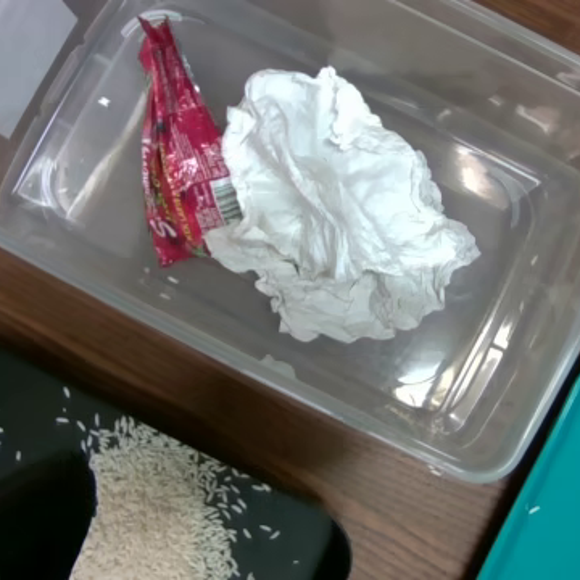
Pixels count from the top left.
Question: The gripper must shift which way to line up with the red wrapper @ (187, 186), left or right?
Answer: Left.

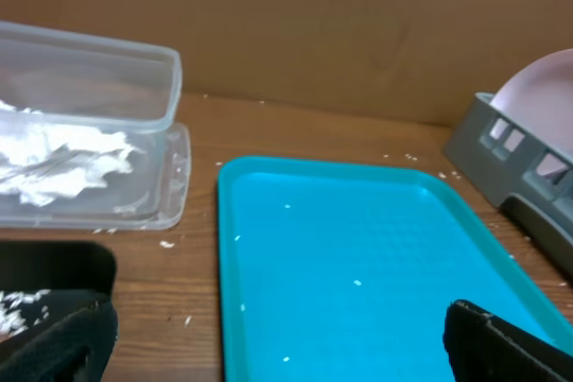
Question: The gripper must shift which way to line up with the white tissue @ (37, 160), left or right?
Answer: Left.

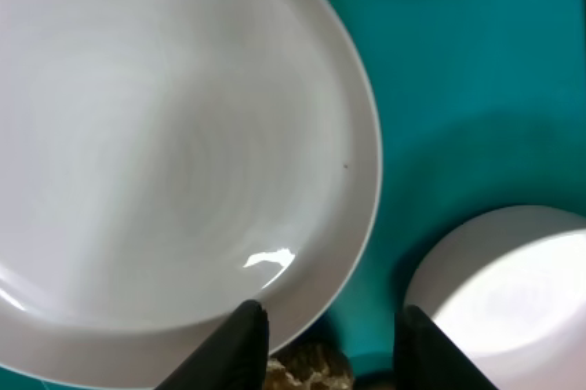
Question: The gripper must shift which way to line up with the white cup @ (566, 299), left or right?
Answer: Right.

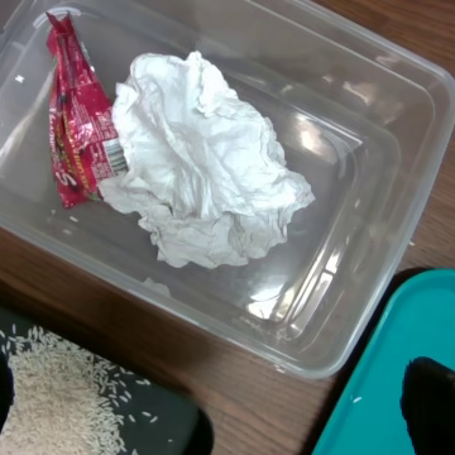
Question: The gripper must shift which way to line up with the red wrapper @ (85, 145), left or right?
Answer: Left.

